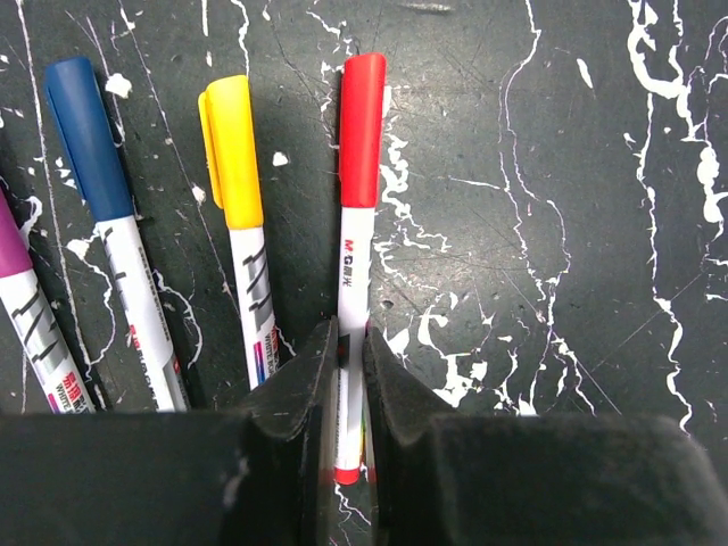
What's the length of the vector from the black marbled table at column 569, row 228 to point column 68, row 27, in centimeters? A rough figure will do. Roughly 16 centimeters.
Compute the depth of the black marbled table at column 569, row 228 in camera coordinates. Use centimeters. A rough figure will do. Roughly 16 centimeters.
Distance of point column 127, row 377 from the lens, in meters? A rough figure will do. Roughly 0.15 meters.
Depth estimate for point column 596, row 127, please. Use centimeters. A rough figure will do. Roughly 15 centimeters.
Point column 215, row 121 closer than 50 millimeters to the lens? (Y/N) N.
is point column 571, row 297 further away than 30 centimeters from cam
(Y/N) N.
